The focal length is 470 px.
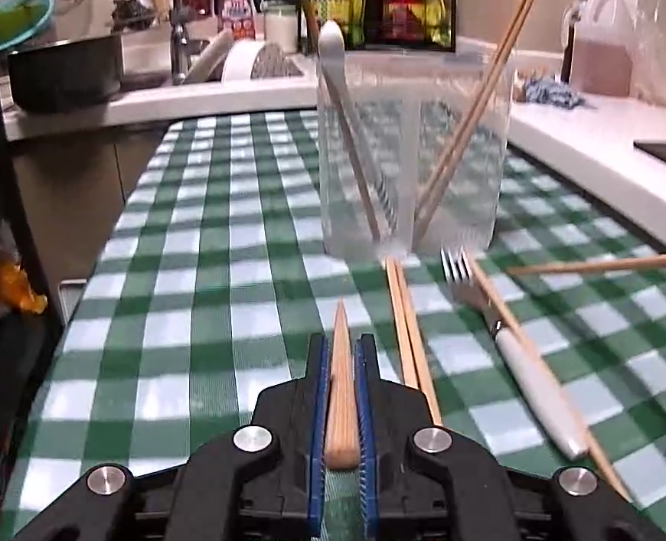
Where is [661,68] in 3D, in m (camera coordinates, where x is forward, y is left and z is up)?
(0.698, -0.650, 0.383)

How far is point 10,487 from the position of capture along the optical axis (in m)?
0.178

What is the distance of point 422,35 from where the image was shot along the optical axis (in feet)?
3.689

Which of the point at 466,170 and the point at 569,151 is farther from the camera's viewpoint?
the point at 569,151

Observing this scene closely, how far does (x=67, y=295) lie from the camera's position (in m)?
0.855

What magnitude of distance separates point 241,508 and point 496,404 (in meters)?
0.199

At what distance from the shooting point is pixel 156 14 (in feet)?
3.230

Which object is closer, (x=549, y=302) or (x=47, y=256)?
(x=549, y=302)

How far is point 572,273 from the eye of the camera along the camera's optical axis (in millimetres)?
341

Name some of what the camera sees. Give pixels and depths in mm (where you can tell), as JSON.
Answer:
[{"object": "green-and-white checked tablecloth", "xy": [206, 268], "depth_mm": 361}, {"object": "wooden chopstick", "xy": [341, 390], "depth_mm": 120}, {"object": "clear plastic holder", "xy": [412, 161]}]

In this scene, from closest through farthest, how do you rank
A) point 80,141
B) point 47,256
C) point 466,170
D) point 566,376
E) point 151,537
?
point 151,537 < point 566,376 < point 466,170 < point 80,141 < point 47,256

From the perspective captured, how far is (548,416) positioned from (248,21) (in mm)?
1206

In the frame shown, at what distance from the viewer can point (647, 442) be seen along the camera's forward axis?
200 millimetres

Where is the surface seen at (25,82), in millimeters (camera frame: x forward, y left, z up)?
(599, 502, 291)

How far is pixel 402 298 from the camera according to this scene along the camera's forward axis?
318 mm

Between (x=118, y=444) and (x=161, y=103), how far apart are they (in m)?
0.655

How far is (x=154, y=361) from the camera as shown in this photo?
269 mm

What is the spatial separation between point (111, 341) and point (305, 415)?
235 millimetres
